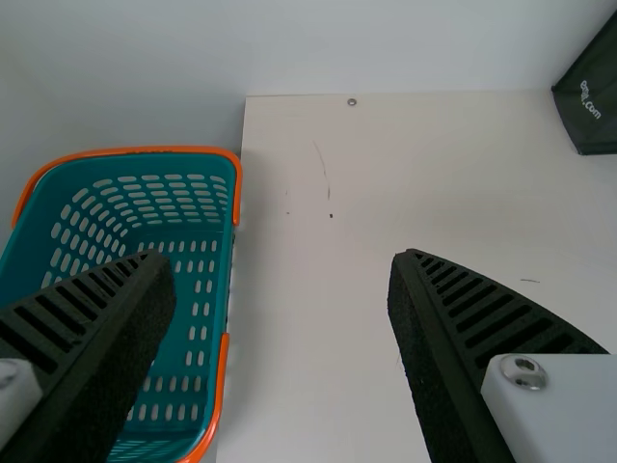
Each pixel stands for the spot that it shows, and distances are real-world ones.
Between pixel (461,206) and pixel (384,164), the distance is 4.8 in.
Of pixel (88,290) and pixel (168,418), the camera is farther from pixel (168,418).
Pixel (461,206) has a depth from the camera of 19.8 in.
The real-world distance between pixel (88,290) and pixel (168,418) is approximately 19.8 in.
Relative to pixel (572,449), pixel (166,69) is further back by 20.0 in.
